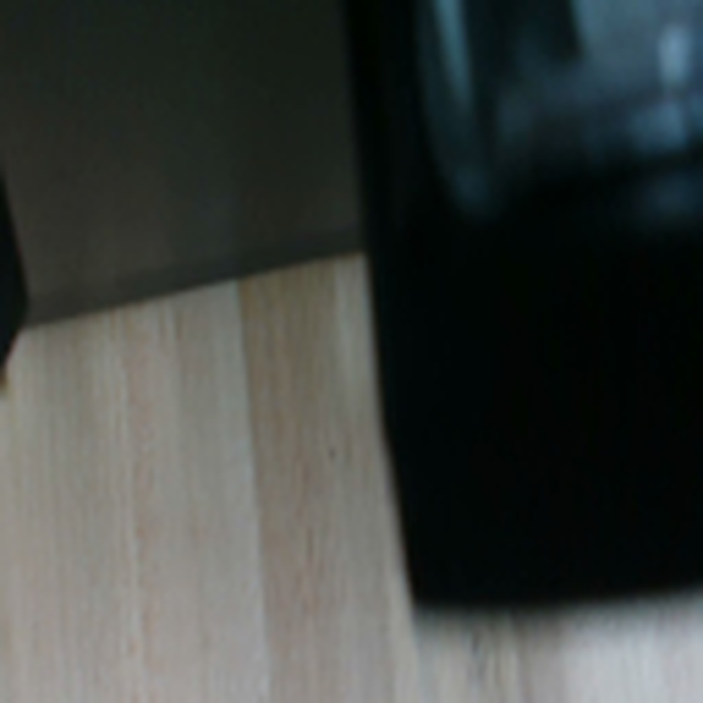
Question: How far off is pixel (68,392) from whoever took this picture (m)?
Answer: 0.176

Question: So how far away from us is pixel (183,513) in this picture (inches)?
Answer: 6.7

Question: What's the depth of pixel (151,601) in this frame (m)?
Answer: 0.171

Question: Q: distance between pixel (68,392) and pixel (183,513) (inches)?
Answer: 1.5

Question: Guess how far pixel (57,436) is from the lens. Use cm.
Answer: 17.6

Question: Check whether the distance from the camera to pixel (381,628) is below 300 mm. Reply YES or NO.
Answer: YES

